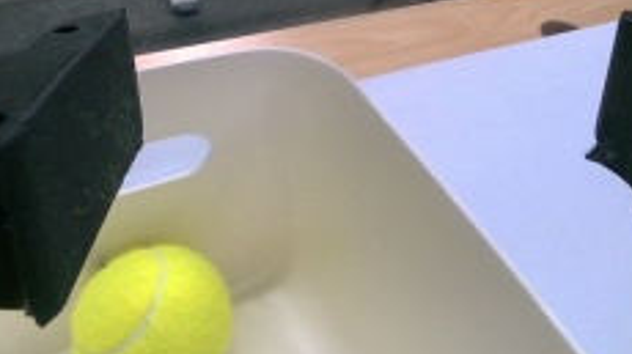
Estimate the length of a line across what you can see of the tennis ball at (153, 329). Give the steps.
True span ≈ 6.7 cm
Endpoints: (70, 329), (232, 329)
Apparent span = 232 - 70 = 162 px
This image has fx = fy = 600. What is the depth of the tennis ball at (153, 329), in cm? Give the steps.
Distance from the camera = focal length · true span / apparent span = 600 · 6.7 / 162 = 24.8 cm
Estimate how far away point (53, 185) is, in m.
0.07
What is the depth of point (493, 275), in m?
0.18
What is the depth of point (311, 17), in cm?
165.5
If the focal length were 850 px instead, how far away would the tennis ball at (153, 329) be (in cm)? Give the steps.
Distance from the camera = focal length · true span / apparent span = 850 · 6.7 / 162 = 35.2 cm
